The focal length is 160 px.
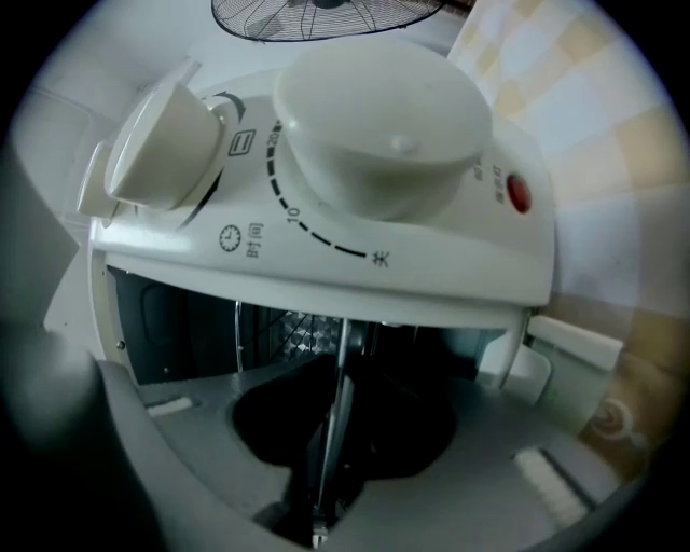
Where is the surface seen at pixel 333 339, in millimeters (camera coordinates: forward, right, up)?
(300, -24, -120)

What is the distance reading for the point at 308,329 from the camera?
0.993ft

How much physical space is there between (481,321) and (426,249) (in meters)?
0.032

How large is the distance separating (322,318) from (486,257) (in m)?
0.292

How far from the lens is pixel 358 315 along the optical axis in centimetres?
4.7

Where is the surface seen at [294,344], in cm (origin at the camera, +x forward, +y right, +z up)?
(30.4, -10.3, -13.6)

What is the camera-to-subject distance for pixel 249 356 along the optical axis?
236mm

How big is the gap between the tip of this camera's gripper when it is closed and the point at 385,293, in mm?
80

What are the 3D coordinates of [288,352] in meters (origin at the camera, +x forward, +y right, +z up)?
(0.304, -0.118, -0.154)

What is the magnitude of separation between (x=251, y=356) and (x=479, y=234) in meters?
0.322

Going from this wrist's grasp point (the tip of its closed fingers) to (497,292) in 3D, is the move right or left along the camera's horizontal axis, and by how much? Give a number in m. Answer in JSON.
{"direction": "right", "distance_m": 0.049}

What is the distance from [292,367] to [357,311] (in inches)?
2.24

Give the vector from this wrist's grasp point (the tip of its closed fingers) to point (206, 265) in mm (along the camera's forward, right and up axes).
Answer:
(-60, -42, 57)

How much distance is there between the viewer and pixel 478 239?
32 mm

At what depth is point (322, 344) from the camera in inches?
11.91

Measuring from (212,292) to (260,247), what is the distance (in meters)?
0.028

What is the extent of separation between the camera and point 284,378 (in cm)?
6.6

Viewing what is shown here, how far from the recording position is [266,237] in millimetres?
41

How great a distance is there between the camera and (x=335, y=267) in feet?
0.140

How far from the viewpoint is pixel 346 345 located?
0.095 m
